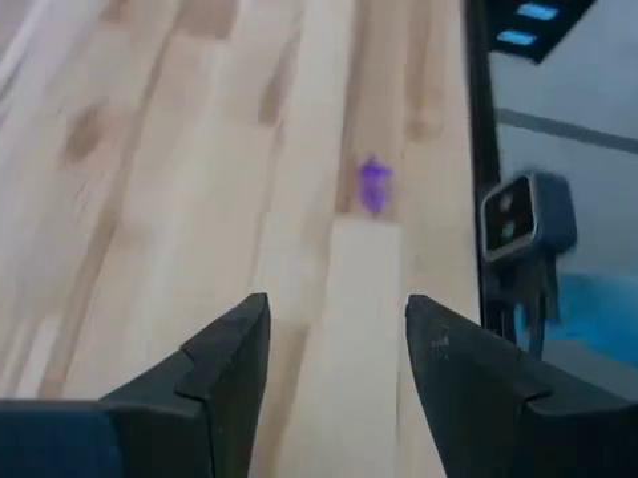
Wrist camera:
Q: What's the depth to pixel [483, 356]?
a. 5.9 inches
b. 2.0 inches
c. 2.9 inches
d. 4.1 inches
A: c.
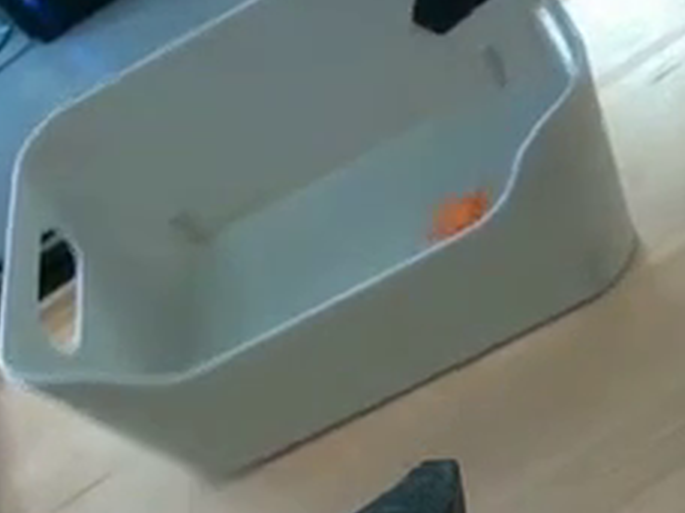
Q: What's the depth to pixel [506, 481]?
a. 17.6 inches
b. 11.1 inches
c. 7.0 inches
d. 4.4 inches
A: b.
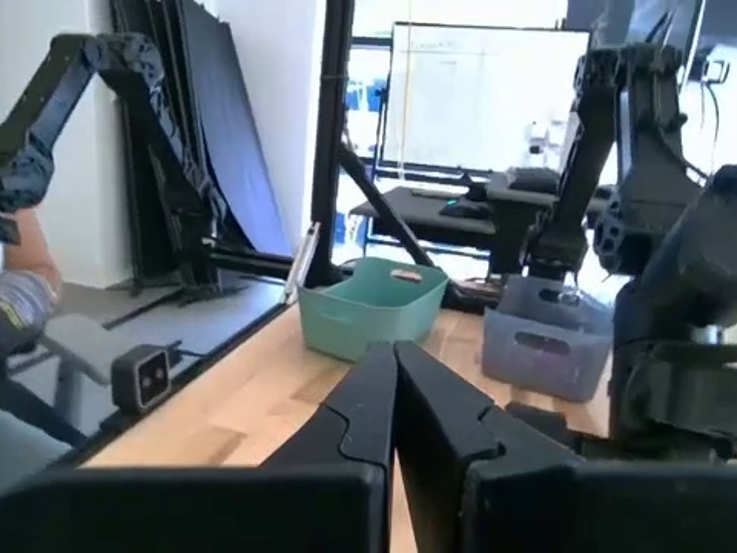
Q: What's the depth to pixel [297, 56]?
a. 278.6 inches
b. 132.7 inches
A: b.
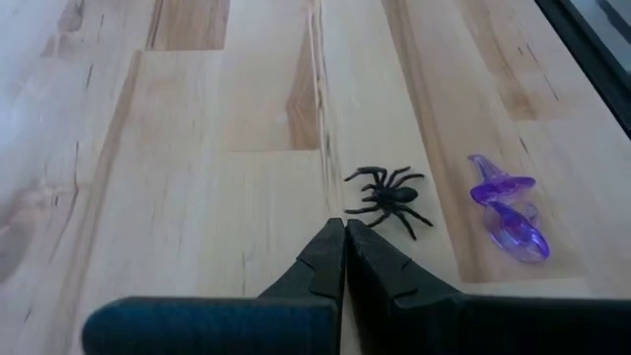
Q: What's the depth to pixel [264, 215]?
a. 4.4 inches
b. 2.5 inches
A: a.
